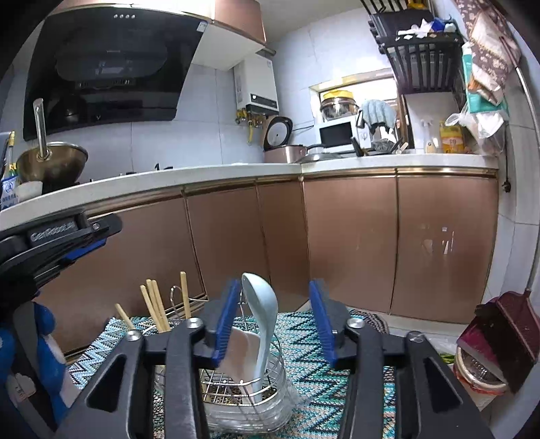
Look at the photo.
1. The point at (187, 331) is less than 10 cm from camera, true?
Yes.
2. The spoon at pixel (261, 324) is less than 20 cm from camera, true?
Yes.
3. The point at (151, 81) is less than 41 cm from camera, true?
No.
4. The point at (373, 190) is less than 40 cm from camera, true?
No.
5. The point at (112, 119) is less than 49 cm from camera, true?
No.
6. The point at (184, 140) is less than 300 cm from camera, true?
Yes.
